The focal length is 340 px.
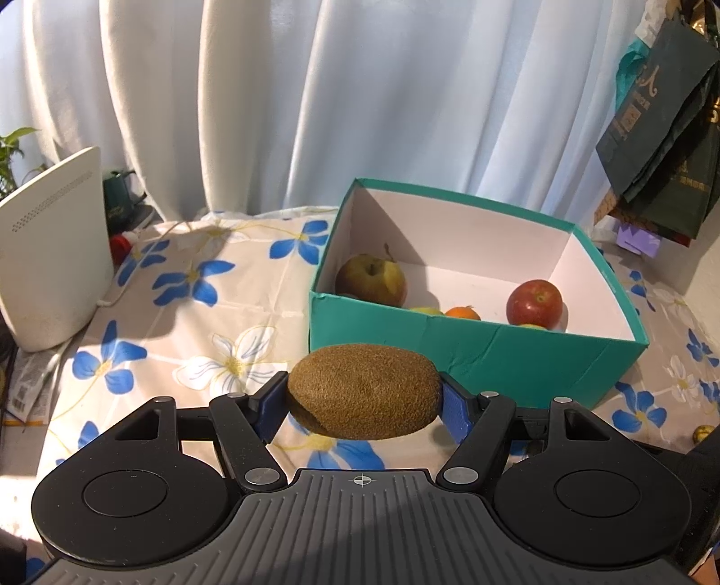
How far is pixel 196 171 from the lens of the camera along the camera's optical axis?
44.5cm

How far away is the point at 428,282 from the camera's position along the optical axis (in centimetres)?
39.9

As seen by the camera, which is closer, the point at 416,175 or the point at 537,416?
the point at 537,416

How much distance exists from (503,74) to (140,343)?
620 mm

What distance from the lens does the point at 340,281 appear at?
1.022 feet

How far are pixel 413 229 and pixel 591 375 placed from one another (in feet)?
0.838

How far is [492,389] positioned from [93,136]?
0.656 meters

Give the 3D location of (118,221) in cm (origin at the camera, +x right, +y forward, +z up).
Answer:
(-38.0, 41.9, 11.8)

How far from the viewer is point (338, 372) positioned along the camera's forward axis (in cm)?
12.1

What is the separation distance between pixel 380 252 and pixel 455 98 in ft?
0.934

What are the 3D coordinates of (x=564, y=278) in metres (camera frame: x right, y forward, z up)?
(0.258, 0.370, 0.024)

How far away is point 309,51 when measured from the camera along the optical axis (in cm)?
35.8

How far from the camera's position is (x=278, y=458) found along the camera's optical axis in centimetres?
22.6

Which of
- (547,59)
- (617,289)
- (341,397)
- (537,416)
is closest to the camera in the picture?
(537,416)

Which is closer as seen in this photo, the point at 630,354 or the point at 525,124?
the point at 630,354

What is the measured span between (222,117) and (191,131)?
68 millimetres

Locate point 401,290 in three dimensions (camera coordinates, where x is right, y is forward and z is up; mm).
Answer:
(38, 312, 6)

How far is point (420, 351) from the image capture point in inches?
8.93

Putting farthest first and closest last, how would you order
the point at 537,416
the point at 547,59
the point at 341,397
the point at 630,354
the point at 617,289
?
the point at 547,59 → the point at 617,289 → the point at 630,354 → the point at 341,397 → the point at 537,416

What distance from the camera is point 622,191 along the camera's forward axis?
365 millimetres

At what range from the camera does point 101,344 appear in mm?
276

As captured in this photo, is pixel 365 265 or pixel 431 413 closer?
pixel 431 413

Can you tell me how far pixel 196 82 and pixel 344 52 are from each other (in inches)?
8.16
